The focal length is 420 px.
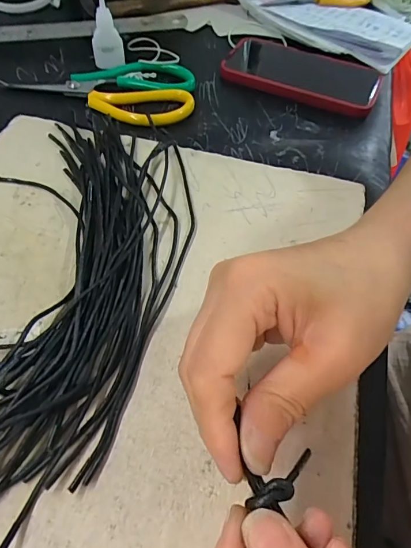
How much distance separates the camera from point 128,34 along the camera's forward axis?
1.544 feet

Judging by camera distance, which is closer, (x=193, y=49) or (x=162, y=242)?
(x=162, y=242)

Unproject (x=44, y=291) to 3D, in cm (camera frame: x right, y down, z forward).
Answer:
(-10.0, 1.1, 25.9)

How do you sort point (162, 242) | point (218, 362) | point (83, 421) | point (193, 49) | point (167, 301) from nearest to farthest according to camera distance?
point (218, 362) < point (83, 421) < point (167, 301) < point (162, 242) < point (193, 49)

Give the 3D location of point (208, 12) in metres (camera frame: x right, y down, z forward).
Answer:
(0.005, -0.341, 0.537)

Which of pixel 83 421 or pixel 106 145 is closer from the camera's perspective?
pixel 83 421

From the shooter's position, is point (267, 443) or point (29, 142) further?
point (29, 142)

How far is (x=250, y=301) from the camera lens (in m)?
0.152

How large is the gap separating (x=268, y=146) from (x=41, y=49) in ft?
0.957

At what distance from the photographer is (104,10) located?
41.2 cm

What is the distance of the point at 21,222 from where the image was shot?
28.9cm

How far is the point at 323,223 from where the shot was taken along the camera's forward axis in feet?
0.999

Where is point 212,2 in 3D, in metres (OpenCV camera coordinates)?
(0.009, -0.364, 0.550)

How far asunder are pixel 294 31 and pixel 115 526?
0.539 m

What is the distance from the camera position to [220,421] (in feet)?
0.486

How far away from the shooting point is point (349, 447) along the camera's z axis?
0.707ft

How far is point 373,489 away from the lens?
367 mm

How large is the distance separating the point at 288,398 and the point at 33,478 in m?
0.130

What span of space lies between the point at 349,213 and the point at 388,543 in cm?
26.7

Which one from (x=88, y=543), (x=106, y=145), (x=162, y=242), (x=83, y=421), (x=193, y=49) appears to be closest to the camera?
(x=88, y=543)

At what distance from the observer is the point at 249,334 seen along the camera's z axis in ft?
0.500

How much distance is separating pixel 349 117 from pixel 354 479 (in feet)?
1.133
